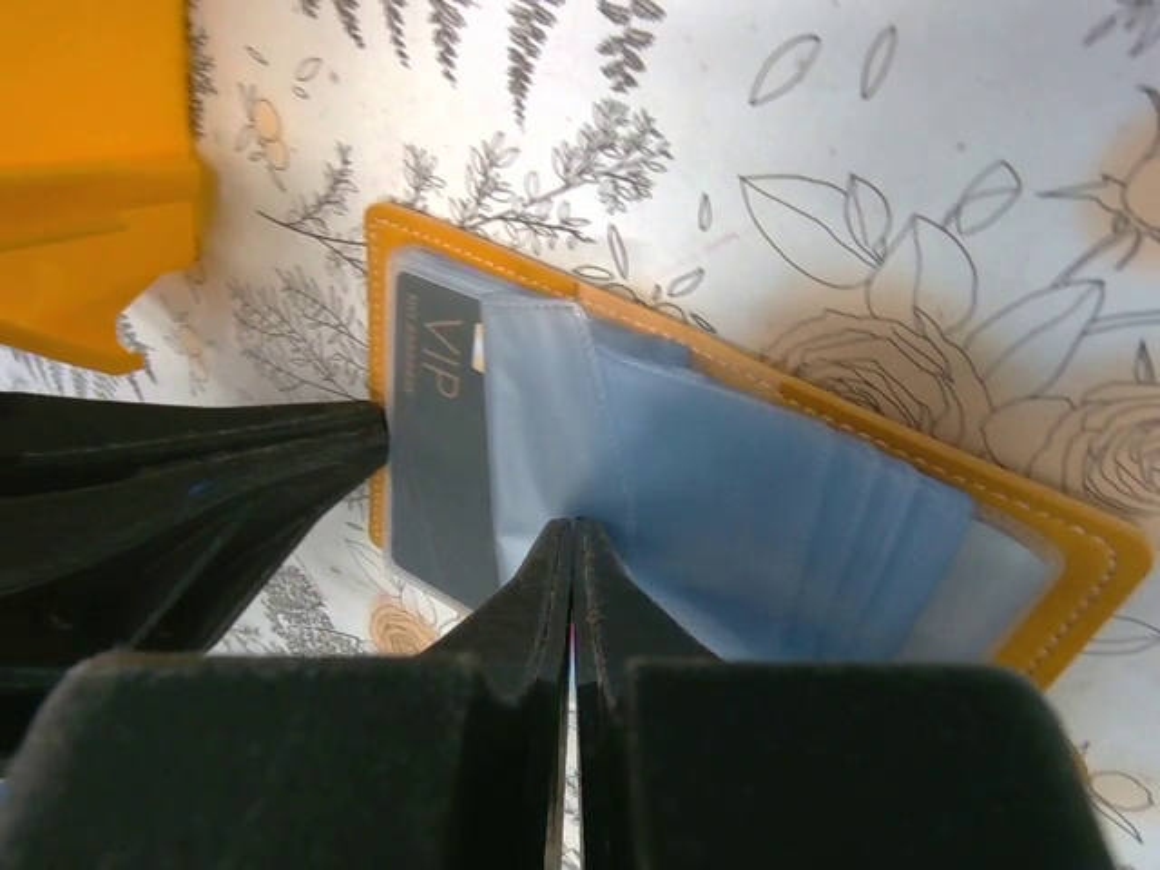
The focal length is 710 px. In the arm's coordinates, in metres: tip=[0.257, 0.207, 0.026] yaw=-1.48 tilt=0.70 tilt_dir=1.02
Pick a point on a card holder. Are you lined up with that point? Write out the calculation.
Card holder: pixel (800, 526)
Spot straight below the gripper: (611, 505)
Error right in the image: about 0.043 m
Error up in the image: about 0.014 m (measured parallel to the ground, though from here the point appears below the landing spot)
Image right, in the arm's axes = (cos(yaw), sin(yaw)) = (cos(-1.48), sin(-1.48)) = (0.091, -0.996)
Image up, in the arm's axes = (-sin(yaw), cos(yaw)) = (0.996, 0.091)
Move = error right * image right + error up * image up = 0.043 * (0.091, -0.996) + 0.014 * (0.996, 0.091) = (0.018, -0.042) m
Target = tip + move = (0.257, 0.207) + (0.018, -0.042) = (0.275, 0.165) m
Distance to move = sqrt(0.018^2 + (-0.042)^2) = 0.046 m
Lined up (within 0.02 m)? 0.046 >= 0.02, so no
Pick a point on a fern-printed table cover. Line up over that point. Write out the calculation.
Fern-printed table cover: pixel (896, 194)
Spot straight below the gripper: (611, 505)
Error right in the image: about 0.049 m
Error up in the image: about 0.070 m
Image right, in the arm's axes = (cos(yaw), sin(yaw)) = (cos(-1.48), sin(-1.48)) = (0.091, -0.996)
Image up, in the arm's axes = (-sin(yaw), cos(yaw)) = (0.996, 0.091)
Move = error right * image right + error up * image up = 0.049 * (0.091, -0.996) + 0.070 * (0.996, 0.091) = (0.074, -0.042) m
Target = tip + move = (0.257, 0.207) + (0.074, -0.042) = (0.331, 0.165) m
Distance to move = sqrt(0.074^2 + (-0.042)^2) = 0.085 m
Lined up to begin with (within 0.02 m)? 0.085 >= 0.02, so no
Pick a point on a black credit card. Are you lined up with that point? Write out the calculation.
Black credit card: pixel (441, 526)
Spot straight below the gripper: (611, 505)
Error right in the image: about -0.047 m
Error up in the image: about -0.019 m
Image right, in the arm's axes = (cos(yaw), sin(yaw)) = (cos(-1.48), sin(-1.48)) = (0.091, -0.996)
Image up, in the arm's axes = (-sin(yaw), cos(yaw)) = (0.996, 0.091)
Move = error right * image right + error up * image up = -0.047 * (0.091, -0.996) + (-0.019) * (0.996, 0.091) = (-0.023, 0.045) m
Target = tip + move = (0.257, 0.207) + (-0.023, 0.045) = (0.234, 0.252) m
Distance to move = sqrt((-0.023)^2 + 0.045^2) = 0.051 m
Lined up (within 0.02 m)? 0.051 >= 0.02, so no
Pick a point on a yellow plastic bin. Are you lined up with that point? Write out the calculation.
Yellow plastic bin: pixel (102, 176)
Spot straight below the gripper: (611, 505)
Error right in the image: about -0.122 m
Error up in the image: about 0.065 m
Image right, in the arm's axes = (cos(yaw), sin(yaw)) = (cos(-1.48), sin(-1.48)) = (0.091, -0.996)
Image up, in the arm's axes = (-sin(yaw), cos(yaw)) = (0.996, 0.091)
Move = error right * image right + error up * image up = -0.122 * (0.091, -0.996) + 0.065 * (0.996, 0.091) = (0.054, 0.127) m
Target = tip + move = (0.257, 0.207) + (0.054, 0.127) = (0.311, 0.334) m
Distance to move = sqrt(0.054^2 + 0.127^2) = 0.138 m
Lined up (within 0.02 m)? 0.138 >= 0.02, so no
